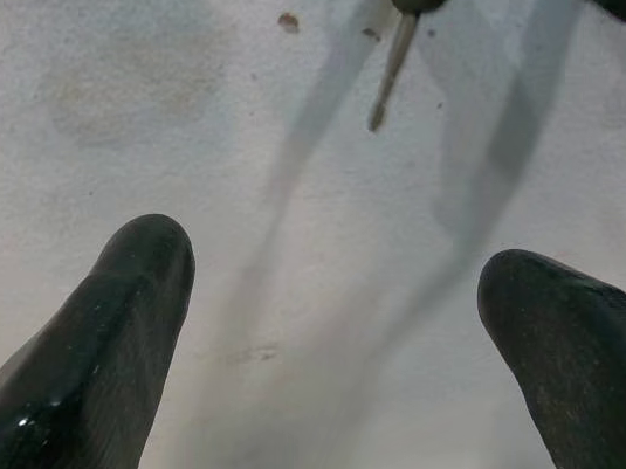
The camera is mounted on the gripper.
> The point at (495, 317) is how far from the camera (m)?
I'd say 0.099 metres.
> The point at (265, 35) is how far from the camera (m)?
I'd say 0.192 metres.
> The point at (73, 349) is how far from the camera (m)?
I'd say 0.060 metres.
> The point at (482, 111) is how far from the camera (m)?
I'd say 0.230 metres.
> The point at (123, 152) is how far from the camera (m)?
I'd say 0.208 metres.
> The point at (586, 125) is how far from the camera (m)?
I'd say 0.245 metres.
